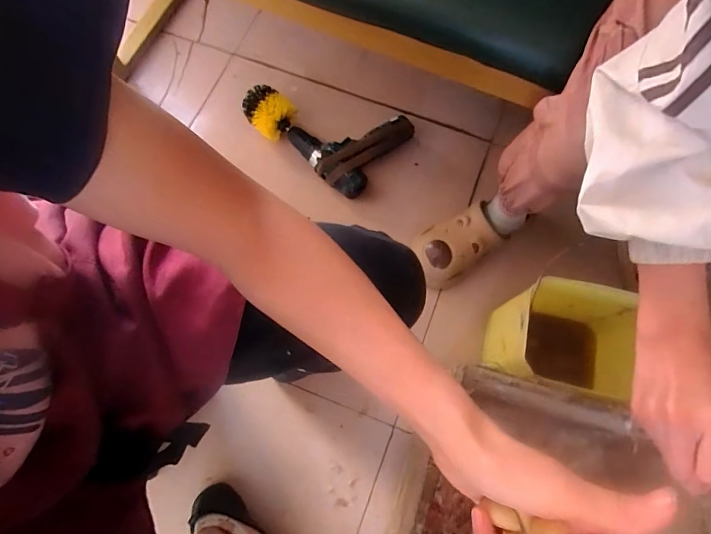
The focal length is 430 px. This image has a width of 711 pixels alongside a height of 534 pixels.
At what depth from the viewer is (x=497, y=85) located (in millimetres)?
503

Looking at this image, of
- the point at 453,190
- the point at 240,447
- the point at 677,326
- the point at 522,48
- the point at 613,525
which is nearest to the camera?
the point at 613,525

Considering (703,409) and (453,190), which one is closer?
(703,409)

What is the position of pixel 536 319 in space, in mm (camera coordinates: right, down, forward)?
(379, 109, 898)

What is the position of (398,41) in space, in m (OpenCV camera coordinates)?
(0.050, -0.261, 0.495)

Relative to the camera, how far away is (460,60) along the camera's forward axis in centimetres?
48.3

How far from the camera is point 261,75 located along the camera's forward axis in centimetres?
94.6

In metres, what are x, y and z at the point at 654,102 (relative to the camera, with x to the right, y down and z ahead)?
(0.210, -0.116, 0.301)

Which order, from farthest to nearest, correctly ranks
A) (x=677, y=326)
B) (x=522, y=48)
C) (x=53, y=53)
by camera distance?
(x=522, y=48) → (x=677, y=326) → (x=53, y=53)

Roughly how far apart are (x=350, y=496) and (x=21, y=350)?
583mm

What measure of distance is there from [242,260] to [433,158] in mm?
664

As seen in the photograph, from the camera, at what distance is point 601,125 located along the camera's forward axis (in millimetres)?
334

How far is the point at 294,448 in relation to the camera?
2.341 ft

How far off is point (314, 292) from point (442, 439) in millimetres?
119

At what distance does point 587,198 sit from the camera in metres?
0.333

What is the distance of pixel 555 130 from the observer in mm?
408

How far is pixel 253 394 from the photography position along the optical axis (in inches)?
28.73

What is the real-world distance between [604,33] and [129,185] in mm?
421

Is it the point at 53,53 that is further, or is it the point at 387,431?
the point at 387,431

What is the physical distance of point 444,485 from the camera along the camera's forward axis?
2.158 feet

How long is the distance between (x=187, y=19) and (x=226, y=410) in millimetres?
838

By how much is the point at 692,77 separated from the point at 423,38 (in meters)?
0.274

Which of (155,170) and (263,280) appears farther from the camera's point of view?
(263,280)
